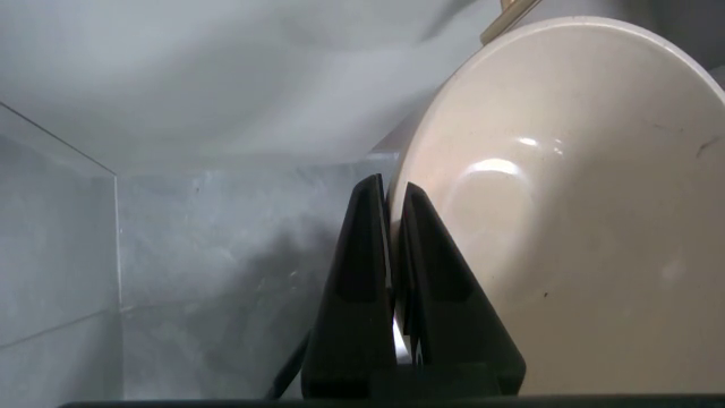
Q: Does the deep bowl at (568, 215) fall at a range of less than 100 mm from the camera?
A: nope
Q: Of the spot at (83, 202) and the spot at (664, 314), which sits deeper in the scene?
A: the spot at (83, 202)
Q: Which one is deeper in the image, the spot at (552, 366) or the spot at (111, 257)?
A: the spot at (111, 257)
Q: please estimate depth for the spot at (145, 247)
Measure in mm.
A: 666 mm
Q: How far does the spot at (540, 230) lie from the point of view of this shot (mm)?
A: 176 mm
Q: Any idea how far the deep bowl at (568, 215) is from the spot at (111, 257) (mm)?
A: 702 mm
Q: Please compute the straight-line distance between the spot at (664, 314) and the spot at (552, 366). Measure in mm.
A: 49 mm
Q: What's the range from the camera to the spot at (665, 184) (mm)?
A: 153 mm
